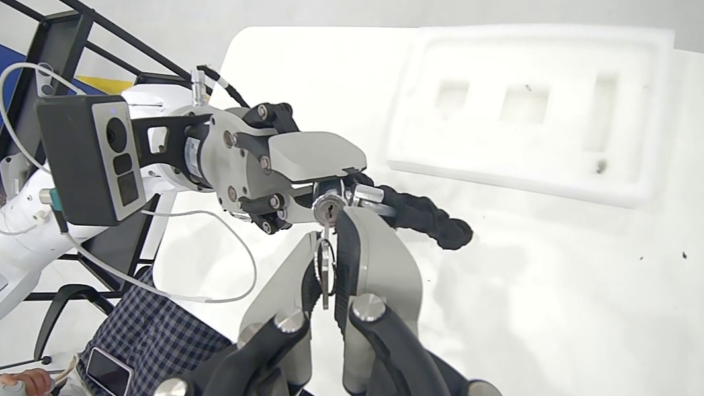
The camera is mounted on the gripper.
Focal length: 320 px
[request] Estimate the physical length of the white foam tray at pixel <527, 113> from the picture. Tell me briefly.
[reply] About 327 mm, I think.
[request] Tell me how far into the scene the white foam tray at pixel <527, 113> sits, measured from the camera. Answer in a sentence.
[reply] I'd estimate 391 mm.
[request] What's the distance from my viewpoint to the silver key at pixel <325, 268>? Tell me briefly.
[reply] 110 mm from the camera.
